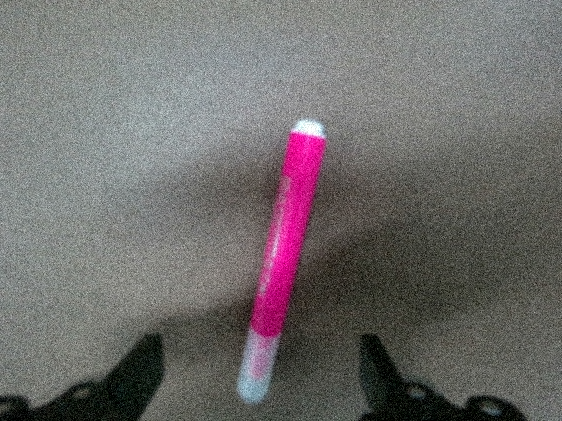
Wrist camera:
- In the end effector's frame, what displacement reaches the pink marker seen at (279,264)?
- Shift 0.3 in right, 1.7 in up and 0.6 in back.
